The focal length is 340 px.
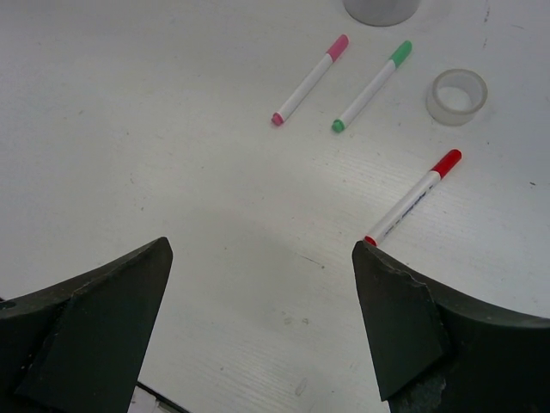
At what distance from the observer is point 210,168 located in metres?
0.34

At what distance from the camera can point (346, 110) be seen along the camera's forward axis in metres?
0.33

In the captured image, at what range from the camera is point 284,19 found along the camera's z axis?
1.241 ft

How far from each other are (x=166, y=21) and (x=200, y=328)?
35.0cm

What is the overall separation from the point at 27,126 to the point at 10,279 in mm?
172

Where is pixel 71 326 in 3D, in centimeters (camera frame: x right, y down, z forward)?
(-4.8, 2.7, 7.8)

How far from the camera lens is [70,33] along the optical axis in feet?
1.35

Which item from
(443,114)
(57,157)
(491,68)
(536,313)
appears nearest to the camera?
(536,313)

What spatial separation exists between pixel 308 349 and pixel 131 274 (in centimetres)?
20.8

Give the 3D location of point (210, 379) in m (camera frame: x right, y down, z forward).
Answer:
(-0.055, 0.141, 0.282)

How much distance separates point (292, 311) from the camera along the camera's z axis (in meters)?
0.29

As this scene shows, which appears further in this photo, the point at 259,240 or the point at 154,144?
the point at 154,144

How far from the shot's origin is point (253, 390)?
0.905 feet

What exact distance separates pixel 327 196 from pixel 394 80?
14.2 centimetres

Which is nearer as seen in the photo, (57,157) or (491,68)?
(491,68)

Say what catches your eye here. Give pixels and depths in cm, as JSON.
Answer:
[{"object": "pink marker", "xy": [309, 80], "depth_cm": 34.2}]

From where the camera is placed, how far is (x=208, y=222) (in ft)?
1.05

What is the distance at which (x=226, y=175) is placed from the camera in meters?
0.33
